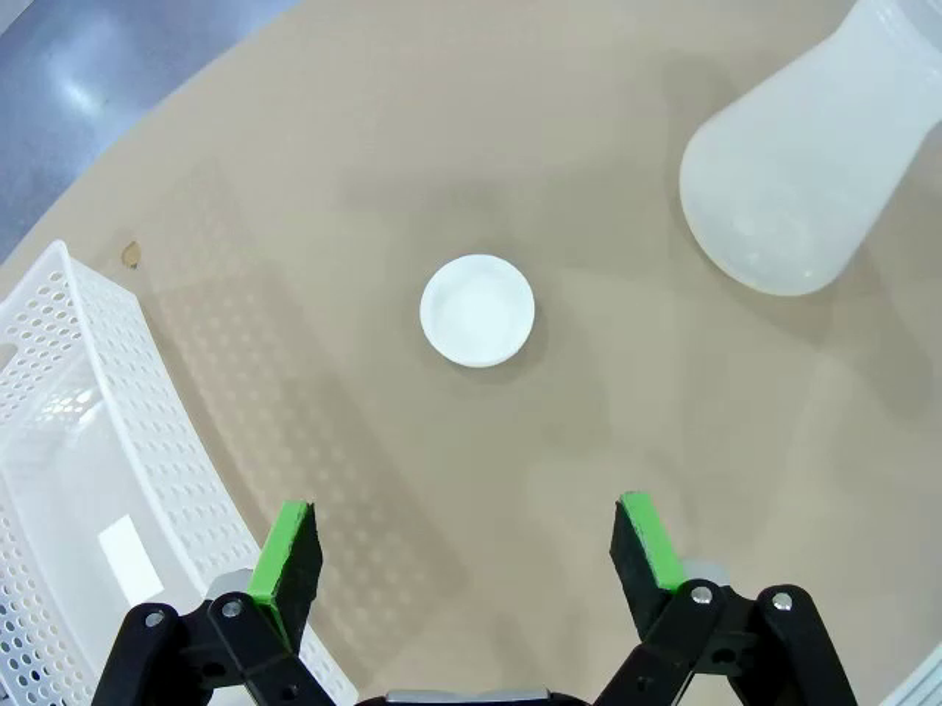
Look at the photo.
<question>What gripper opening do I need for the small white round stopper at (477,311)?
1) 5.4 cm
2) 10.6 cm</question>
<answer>1</answer>
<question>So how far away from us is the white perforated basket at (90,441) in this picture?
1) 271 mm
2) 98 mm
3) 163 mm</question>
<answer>1</answer>
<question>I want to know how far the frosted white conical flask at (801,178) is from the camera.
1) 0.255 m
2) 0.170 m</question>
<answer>2</answer>
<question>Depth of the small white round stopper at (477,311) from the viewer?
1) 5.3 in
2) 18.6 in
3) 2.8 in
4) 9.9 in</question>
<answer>4</answer>
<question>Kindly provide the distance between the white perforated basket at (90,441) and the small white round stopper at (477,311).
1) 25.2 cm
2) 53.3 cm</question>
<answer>1</answer>
